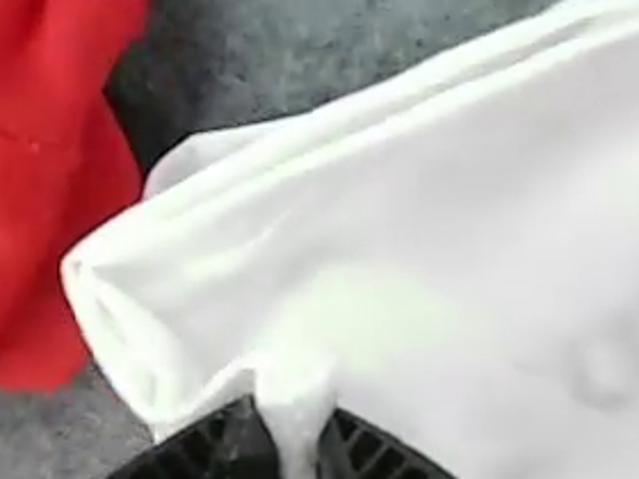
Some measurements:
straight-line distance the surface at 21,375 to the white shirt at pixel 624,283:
9 cm
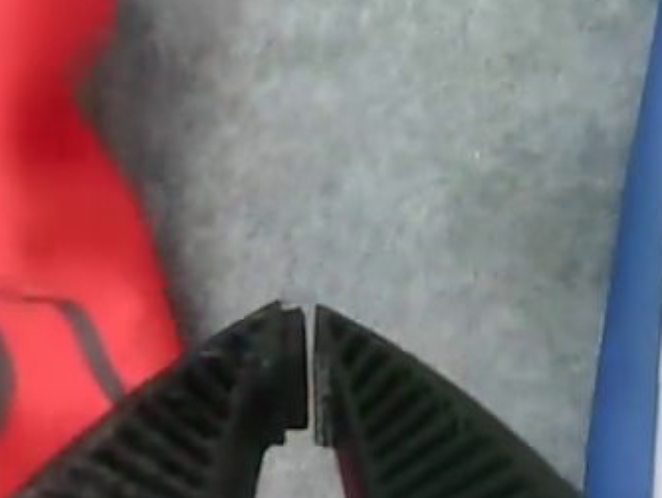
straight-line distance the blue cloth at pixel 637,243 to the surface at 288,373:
7 cm
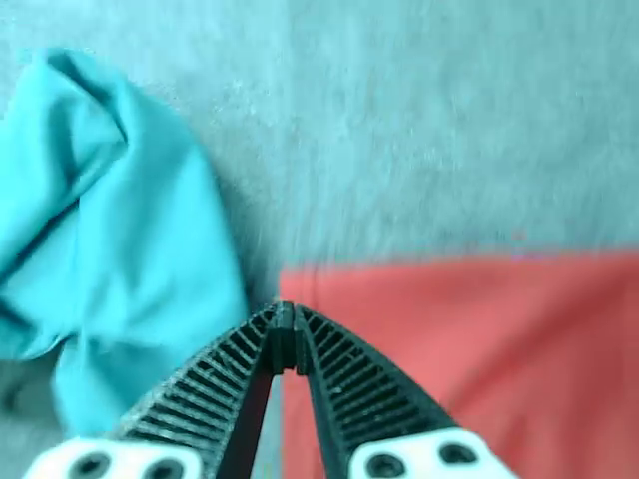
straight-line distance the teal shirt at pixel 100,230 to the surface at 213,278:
5 cm
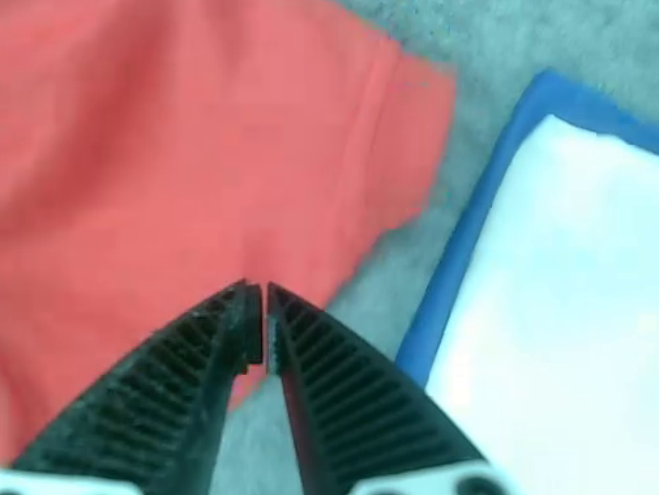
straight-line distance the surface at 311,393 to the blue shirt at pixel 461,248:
12 cm
